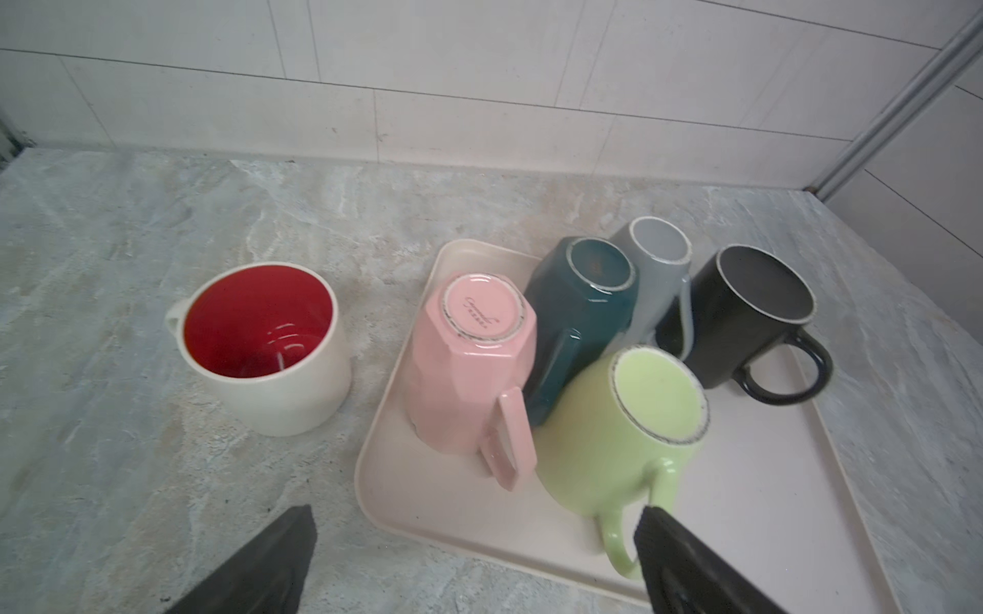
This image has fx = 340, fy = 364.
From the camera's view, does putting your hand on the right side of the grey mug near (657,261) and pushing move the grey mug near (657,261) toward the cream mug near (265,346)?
Yes.
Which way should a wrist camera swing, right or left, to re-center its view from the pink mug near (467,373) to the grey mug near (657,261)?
Right.
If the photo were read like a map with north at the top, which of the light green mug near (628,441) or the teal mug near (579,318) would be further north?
The teal mug.
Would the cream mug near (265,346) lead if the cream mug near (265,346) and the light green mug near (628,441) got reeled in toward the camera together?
No.
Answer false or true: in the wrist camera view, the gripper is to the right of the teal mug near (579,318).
False.
